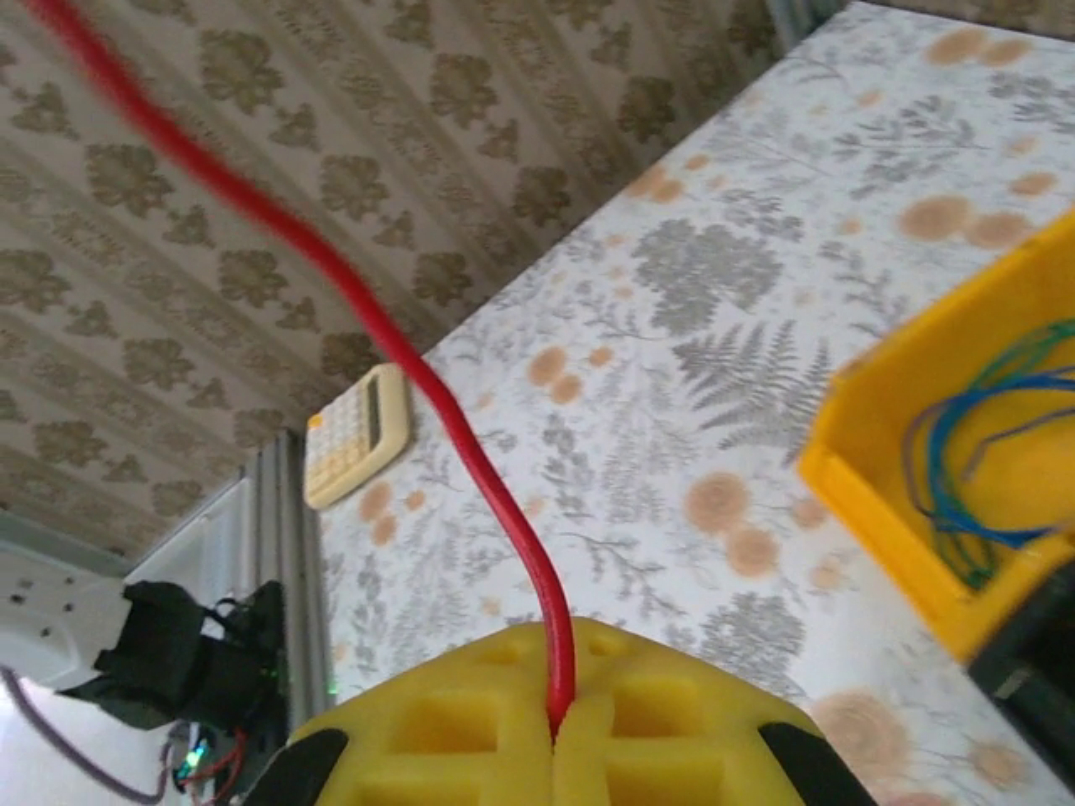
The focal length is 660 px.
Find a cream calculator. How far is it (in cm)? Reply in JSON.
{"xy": [360, 432], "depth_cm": 63.9}
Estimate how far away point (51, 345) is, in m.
0.644
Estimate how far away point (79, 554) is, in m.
0.779
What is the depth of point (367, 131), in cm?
61.9
